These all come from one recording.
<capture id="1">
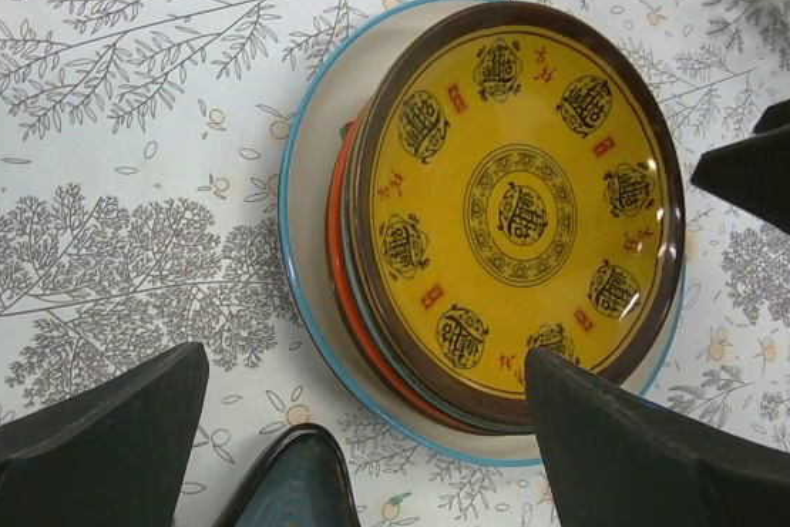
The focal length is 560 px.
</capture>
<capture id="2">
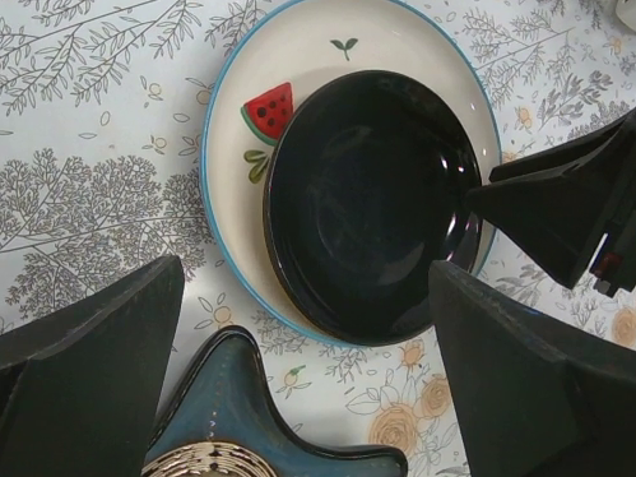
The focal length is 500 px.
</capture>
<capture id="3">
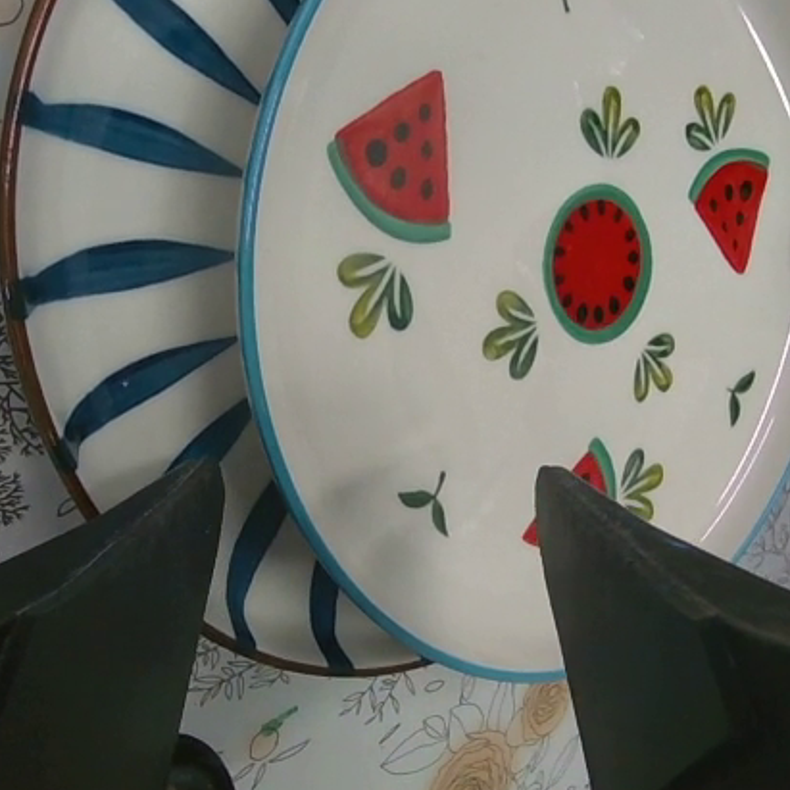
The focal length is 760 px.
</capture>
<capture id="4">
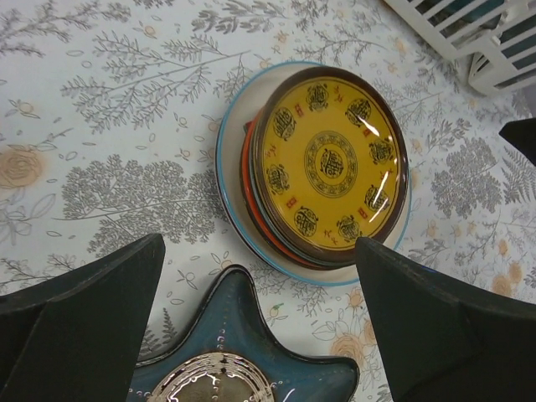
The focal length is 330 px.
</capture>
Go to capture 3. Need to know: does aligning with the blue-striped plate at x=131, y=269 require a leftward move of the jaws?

yes

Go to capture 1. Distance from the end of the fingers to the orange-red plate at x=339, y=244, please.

0.05 meters

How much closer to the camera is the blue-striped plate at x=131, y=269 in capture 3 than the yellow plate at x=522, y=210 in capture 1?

0.08 meters

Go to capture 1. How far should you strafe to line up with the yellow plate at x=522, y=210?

right 0.06 meters

